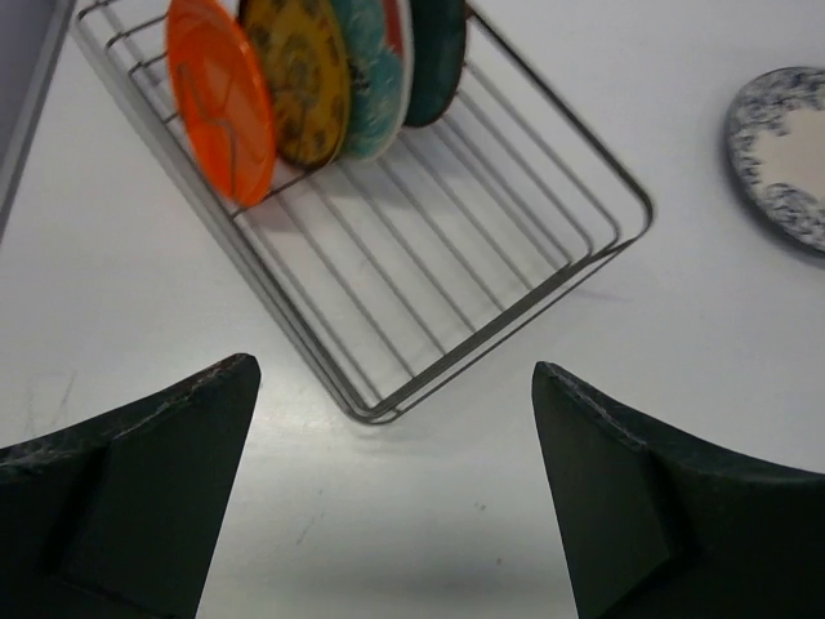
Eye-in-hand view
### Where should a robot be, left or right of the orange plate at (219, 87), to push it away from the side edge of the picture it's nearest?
left

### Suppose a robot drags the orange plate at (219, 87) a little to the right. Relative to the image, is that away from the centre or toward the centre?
toward the centre

